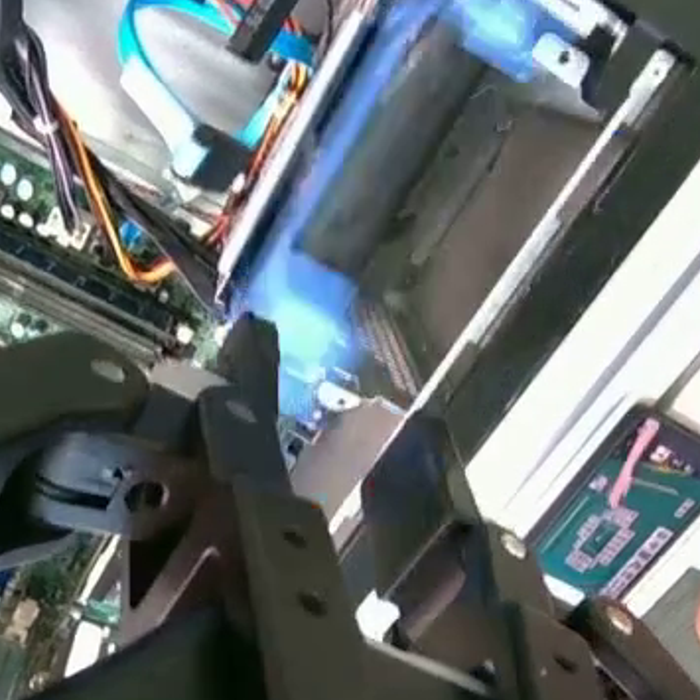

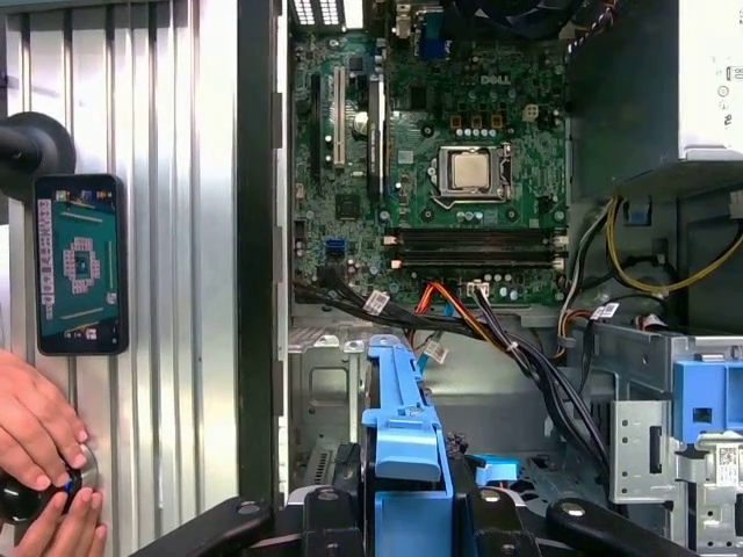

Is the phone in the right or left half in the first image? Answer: right
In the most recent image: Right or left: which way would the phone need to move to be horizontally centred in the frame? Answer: right
